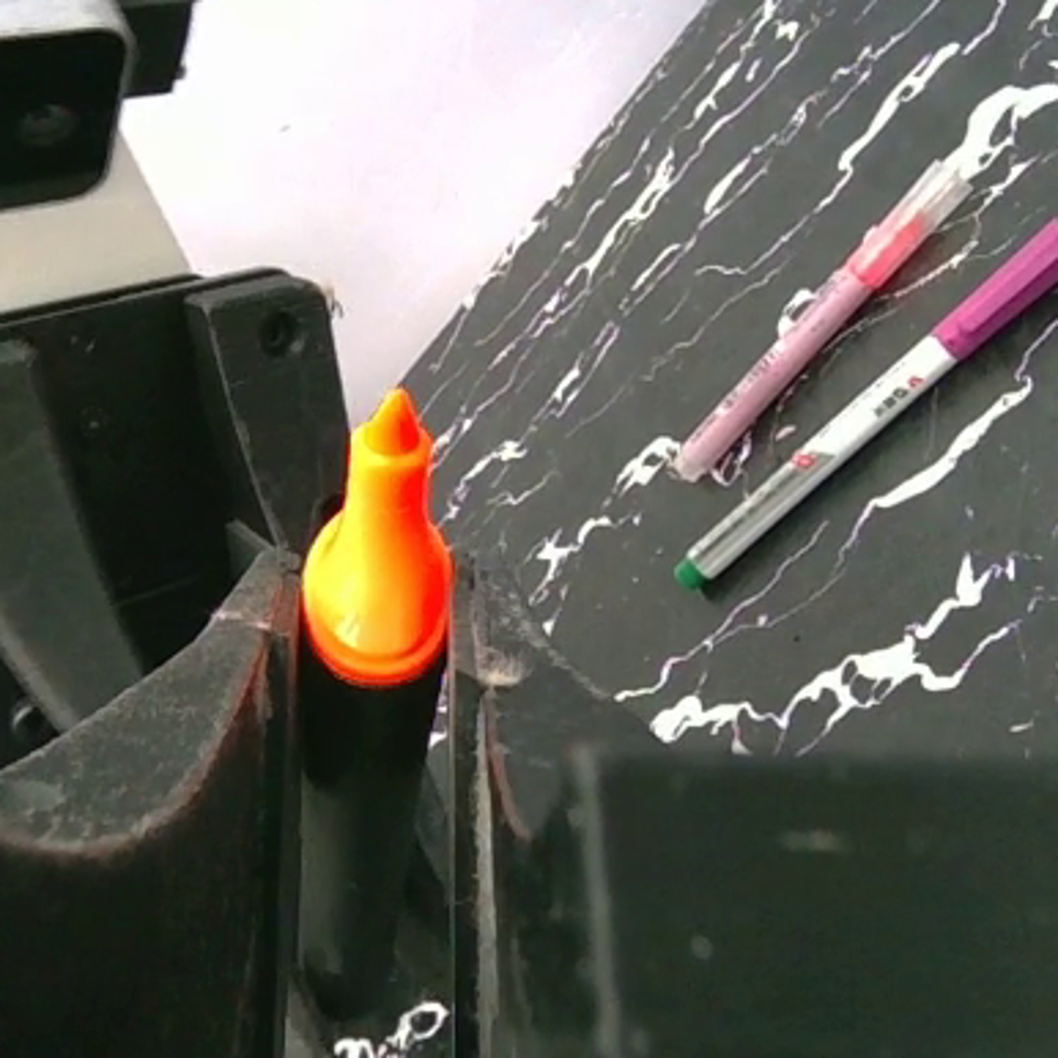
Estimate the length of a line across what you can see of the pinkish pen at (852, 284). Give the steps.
Physical size ~ 12.1 cm
Endpoints: (678, 475), (958, 170)
Apparent size = sqrt((958 - 678)**2 + (475 - 170)**2) = 414 px
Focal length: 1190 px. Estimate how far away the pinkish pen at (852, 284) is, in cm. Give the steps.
Depth = focal length * physical size / apparent size = 1190 * 12.1 / 414 = 34.8 cm
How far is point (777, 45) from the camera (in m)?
0.485
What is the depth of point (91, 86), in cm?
18.0
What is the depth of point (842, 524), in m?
0.316
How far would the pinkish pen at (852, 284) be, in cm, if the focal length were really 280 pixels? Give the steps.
Depth = focal length * physical size / apparent size = 280 * 12.1 / 414 = 8.2 cm
